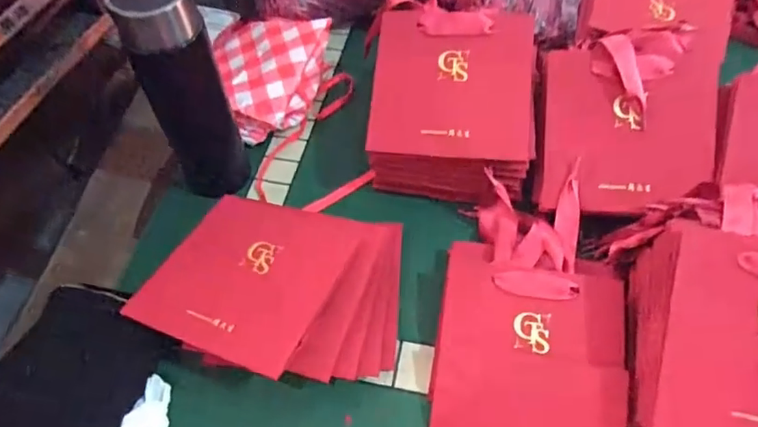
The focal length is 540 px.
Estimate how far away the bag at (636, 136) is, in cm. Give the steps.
Opposite edges: (538, 130), (715, 130)
True size ≈ 15.5 cm
Size in pixels = 715 - 538 = 177 px
Depth = focal length × true size / size in pixels = 540 × 15.5 / 177 = 47.3 cm
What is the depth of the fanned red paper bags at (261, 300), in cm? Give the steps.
Opposite edges: (121, 309), (395, 354)
True size ≈ 22.9 cm
Size in pixels = √((395 - 121)² + (354 - 309)²) = 278 px
Depth = focal length × true size / size in pixels = 540 × 22.9 / 278 = 44.5 cm
